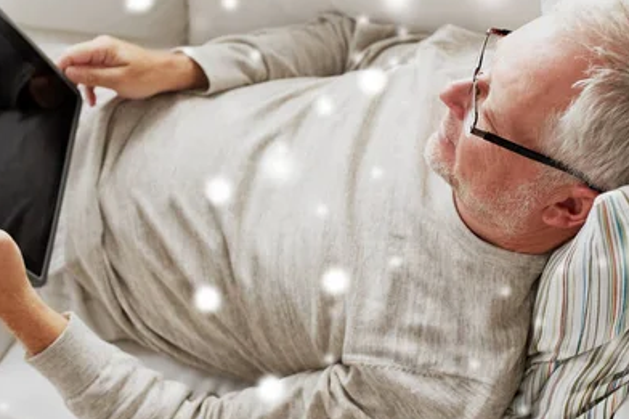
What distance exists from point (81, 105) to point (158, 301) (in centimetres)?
32

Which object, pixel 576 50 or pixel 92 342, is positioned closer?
pixel 576 50

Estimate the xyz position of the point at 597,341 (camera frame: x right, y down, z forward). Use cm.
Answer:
(29, 13, 86)

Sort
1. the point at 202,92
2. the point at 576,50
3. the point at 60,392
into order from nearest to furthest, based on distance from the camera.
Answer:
the point at 576,50
the point at 60,392
the point at 202,92

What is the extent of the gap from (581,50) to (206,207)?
54 cm

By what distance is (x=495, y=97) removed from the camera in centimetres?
89

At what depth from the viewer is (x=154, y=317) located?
1148 mm

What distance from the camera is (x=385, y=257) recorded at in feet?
3.35

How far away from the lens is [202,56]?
1.22 metres

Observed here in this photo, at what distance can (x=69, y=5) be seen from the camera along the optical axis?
1394 millimetres

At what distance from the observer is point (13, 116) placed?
40.9 inches

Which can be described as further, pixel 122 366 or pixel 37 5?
pixel 37 5

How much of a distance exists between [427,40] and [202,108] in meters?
0.34

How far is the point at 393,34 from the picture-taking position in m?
1.31

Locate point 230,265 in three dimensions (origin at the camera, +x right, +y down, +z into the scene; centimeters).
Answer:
(-11, 7, 111)

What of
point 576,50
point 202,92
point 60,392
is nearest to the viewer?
point 576,50

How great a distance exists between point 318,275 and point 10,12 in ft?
2.51

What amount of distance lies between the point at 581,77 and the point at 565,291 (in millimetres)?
221

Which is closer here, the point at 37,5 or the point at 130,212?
the point at 130,212

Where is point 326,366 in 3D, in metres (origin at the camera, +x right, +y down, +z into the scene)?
(0.02, 0.20, 1.06)

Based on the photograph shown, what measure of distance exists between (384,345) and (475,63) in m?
0.43

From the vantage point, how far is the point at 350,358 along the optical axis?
0.98m

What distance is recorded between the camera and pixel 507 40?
0.90 meters
